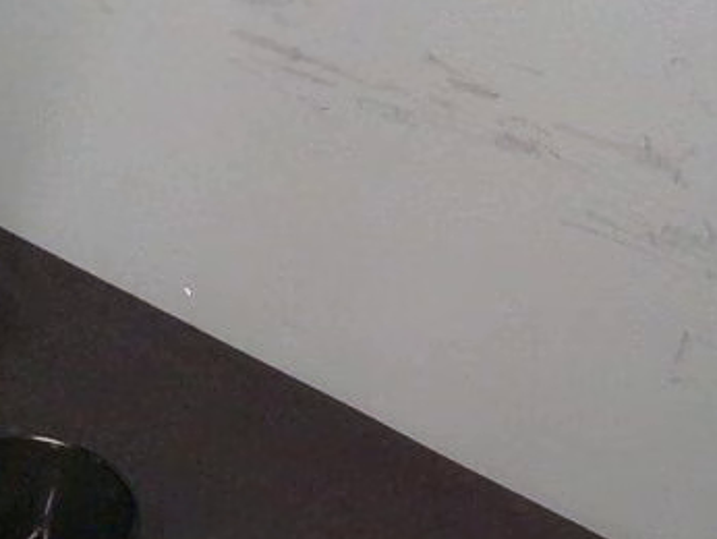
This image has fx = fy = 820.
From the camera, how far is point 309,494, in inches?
14.8 inches.

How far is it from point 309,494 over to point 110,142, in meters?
0.232 meters.

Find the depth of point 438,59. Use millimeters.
397 millimeters.

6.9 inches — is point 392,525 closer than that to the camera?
No.

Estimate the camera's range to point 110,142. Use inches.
18.8 inches.

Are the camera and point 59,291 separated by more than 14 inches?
Yes.

